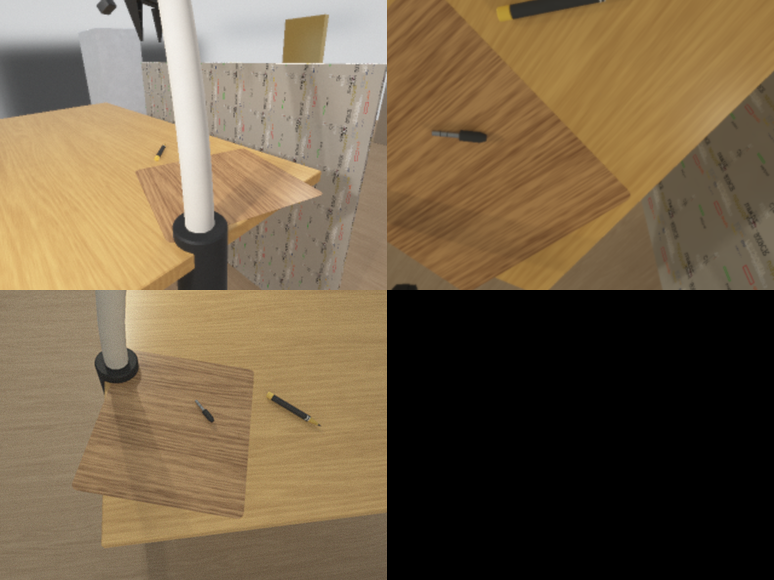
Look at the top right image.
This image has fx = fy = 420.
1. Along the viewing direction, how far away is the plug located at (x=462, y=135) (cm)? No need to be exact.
44cm
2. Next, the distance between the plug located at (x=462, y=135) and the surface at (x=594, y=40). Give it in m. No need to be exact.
0.17m
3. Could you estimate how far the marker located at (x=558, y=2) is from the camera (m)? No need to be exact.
0.37m
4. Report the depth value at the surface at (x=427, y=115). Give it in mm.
440mm
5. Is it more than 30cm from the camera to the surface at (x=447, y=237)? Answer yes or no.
yes
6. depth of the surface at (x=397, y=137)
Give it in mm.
454mm
